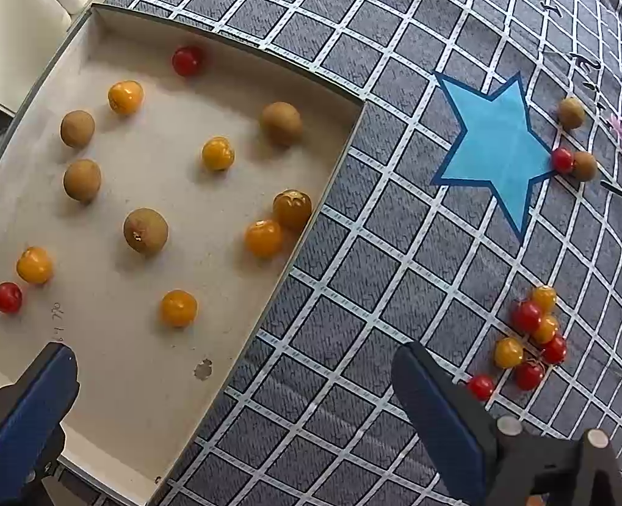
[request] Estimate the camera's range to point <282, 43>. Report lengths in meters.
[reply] roughly 0.240m
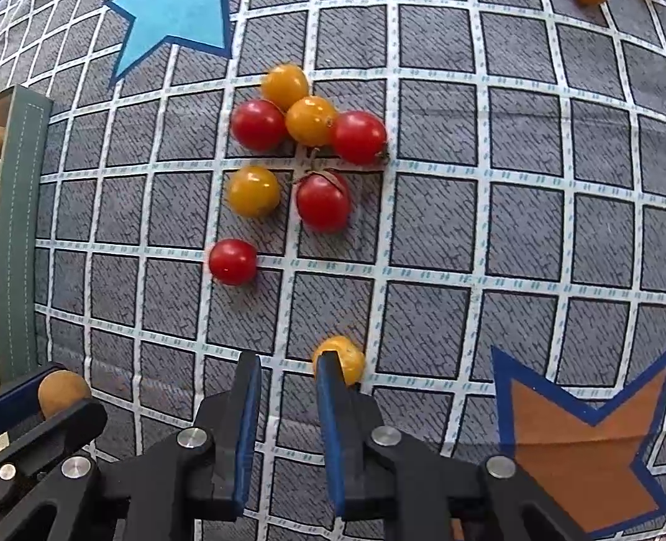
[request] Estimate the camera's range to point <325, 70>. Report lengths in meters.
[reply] roughly 0.156m
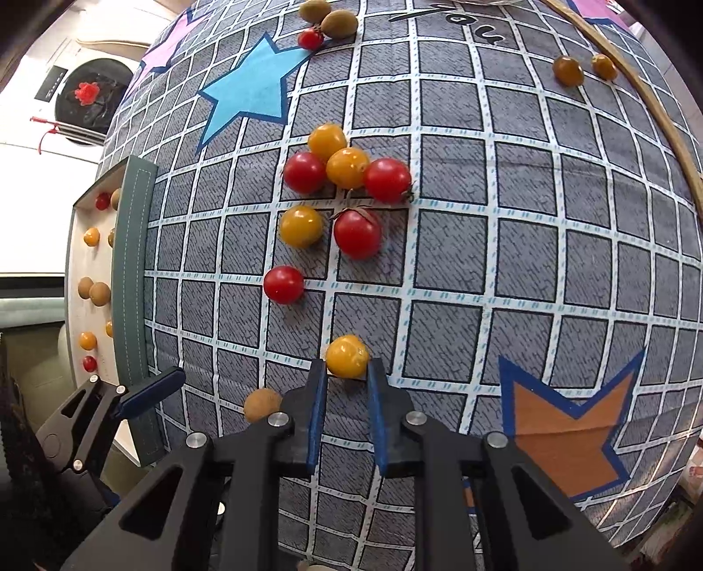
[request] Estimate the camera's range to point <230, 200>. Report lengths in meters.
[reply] roughly 0.155m
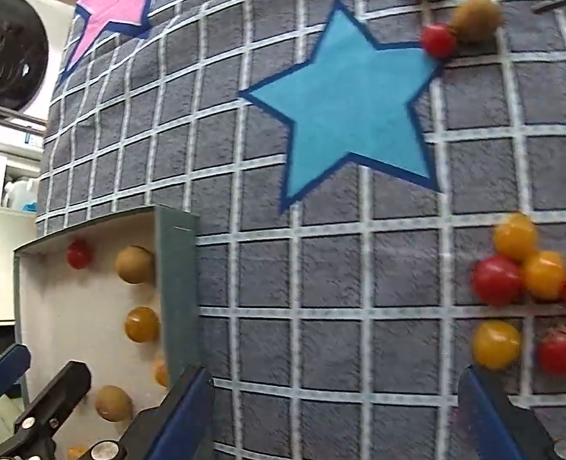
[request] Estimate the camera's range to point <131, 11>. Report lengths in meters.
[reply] roughly 0.330m
